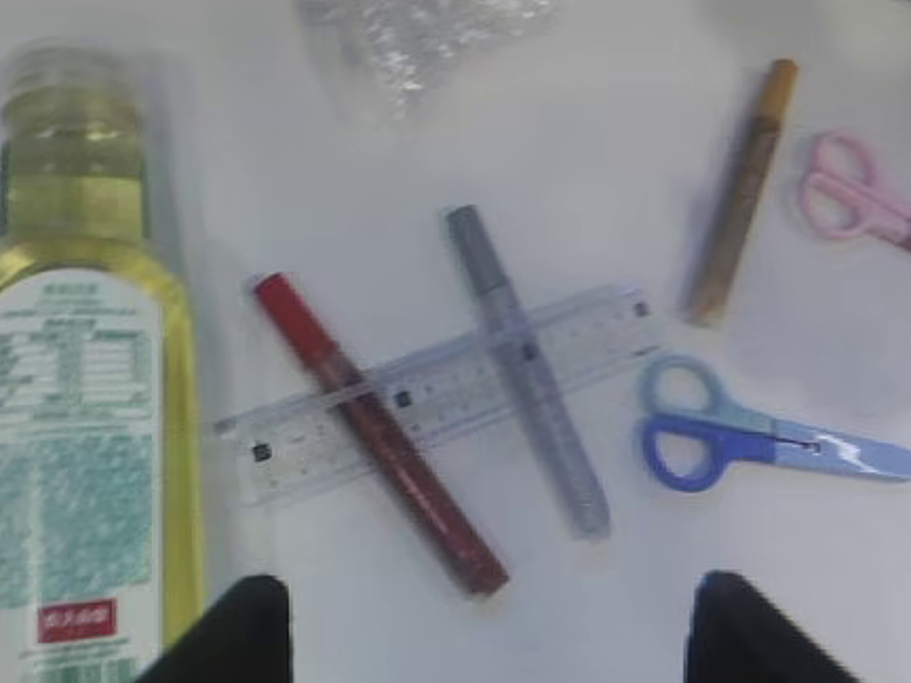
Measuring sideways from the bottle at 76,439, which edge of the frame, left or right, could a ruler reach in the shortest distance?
Left

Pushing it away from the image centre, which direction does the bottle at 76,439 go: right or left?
Left

